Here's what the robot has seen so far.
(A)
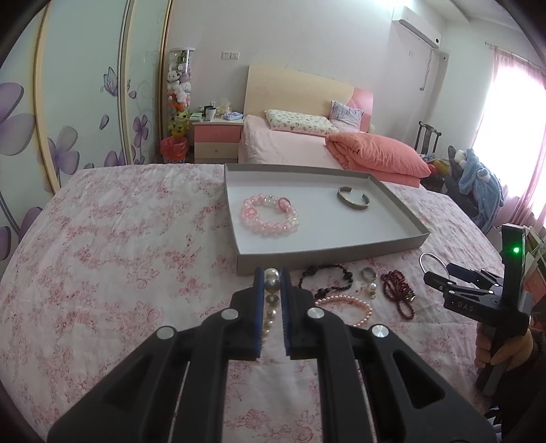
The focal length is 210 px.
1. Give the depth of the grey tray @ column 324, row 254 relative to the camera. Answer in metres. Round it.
0.2 metres
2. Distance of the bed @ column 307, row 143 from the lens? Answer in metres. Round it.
1.5 metres
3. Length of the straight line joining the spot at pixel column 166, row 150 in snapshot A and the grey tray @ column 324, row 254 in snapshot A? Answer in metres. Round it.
1.9 metres
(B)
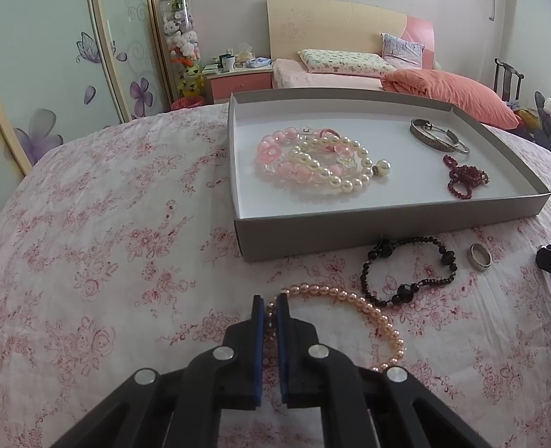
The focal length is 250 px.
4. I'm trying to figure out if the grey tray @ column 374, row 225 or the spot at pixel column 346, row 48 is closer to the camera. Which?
the grey tray @ column 374, row 225
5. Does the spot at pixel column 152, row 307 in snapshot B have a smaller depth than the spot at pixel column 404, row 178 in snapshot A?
yes
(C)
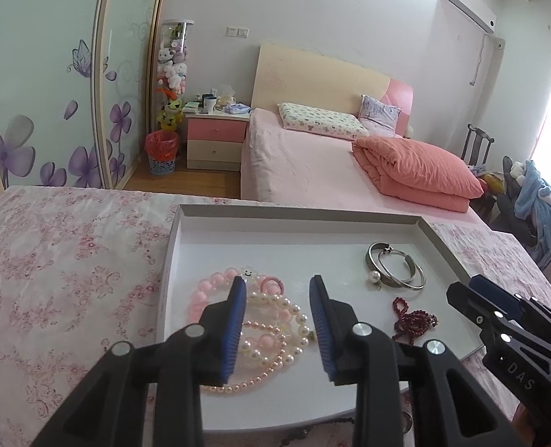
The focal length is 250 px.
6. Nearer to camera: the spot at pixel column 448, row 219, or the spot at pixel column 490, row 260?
the spot at pixel column 490, row 260
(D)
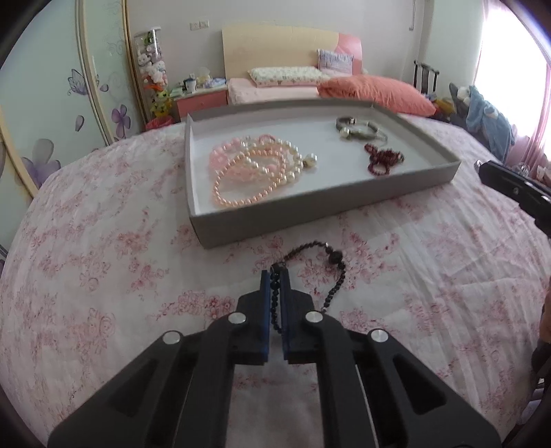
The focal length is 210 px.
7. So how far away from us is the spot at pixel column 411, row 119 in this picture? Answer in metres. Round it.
0.4 metres
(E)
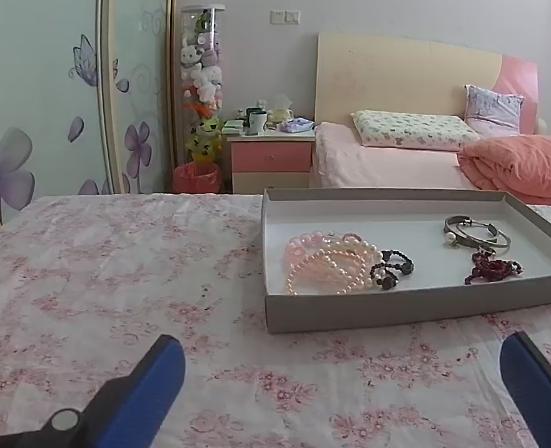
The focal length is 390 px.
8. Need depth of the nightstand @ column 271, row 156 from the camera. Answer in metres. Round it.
2.0 metres
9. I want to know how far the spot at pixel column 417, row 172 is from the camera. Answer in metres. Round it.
1.5 metres
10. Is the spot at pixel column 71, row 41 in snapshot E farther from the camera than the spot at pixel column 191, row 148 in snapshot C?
no
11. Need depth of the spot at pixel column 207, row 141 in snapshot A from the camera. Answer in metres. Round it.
1.8 metres
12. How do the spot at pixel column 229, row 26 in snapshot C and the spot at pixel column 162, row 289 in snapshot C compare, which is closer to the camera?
the spot at pixel column 162, row 289 in snapshot C
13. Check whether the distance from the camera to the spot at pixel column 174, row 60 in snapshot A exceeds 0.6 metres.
yes
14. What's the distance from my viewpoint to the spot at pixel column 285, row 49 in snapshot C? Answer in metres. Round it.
1.6 metres
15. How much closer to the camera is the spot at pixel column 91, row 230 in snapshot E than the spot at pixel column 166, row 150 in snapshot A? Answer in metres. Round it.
1.2 metres
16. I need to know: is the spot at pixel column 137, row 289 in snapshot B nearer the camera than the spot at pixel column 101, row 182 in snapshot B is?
yes
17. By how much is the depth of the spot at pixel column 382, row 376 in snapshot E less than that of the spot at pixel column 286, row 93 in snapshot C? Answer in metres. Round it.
1.6 metres
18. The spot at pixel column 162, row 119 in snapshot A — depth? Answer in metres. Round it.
1.8 metres
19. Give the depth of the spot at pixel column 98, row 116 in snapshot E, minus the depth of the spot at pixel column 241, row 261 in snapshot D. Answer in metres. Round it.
1.3 metres
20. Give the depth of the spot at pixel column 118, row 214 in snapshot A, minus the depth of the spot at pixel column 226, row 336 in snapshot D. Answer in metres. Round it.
0.2 metres
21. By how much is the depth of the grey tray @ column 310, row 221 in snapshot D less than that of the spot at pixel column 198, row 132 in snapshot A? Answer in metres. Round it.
1.5 metres
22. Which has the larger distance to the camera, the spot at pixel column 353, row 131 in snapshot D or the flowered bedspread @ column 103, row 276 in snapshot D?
the spot at pixel column 353, row 131 in snapshot D
